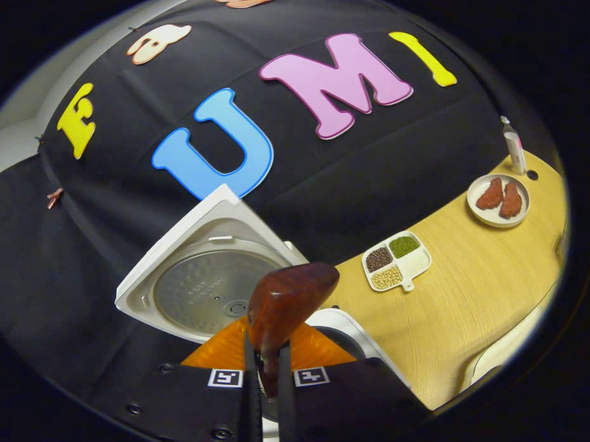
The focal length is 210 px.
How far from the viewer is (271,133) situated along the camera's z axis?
1.543 ft

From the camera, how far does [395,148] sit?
50.2 centimetres

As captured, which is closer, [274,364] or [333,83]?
[274,364]

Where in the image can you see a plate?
(498,201)

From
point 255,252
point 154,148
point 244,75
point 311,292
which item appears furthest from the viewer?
point 154,148

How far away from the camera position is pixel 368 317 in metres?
0.392

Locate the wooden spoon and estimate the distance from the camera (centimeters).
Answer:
(284, 301), 7.3 centimeters

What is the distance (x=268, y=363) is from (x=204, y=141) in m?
0.554

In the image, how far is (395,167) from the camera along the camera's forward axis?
20.82 inches

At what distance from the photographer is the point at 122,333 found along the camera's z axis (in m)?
0.532

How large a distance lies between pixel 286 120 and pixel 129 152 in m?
0.478

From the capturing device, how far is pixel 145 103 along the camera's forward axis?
373 millimetres

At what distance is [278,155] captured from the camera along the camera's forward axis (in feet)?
1.639

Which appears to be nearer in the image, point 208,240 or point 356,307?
point 208,240

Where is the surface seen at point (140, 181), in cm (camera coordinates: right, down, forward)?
(-46.3, -14.5, 47.6)

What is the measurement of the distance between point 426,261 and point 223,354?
1.569 ft

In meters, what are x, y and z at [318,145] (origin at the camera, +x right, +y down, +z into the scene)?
(0.067, -0.221, 0.494)

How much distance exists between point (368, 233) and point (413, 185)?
9.21 inches

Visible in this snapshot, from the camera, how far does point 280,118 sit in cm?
45.4
